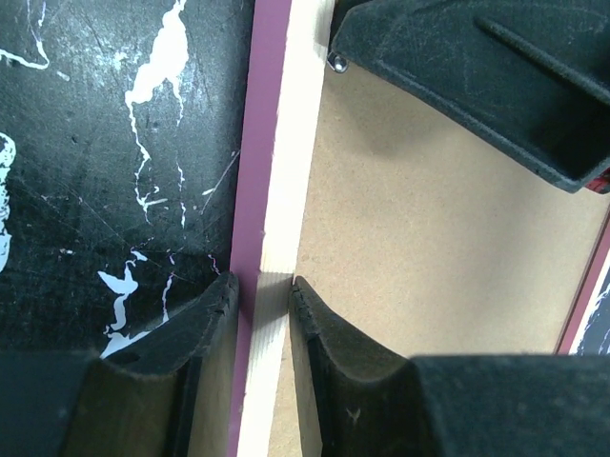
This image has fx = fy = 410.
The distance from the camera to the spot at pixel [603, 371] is 35 millimetres.
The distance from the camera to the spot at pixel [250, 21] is 127 millimetres.
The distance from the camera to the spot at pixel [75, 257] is 117 millimetres.
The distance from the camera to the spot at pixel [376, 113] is 161 millimetres.
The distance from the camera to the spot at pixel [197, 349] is 77 millimetres.
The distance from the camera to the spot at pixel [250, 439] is 161 millimetres.
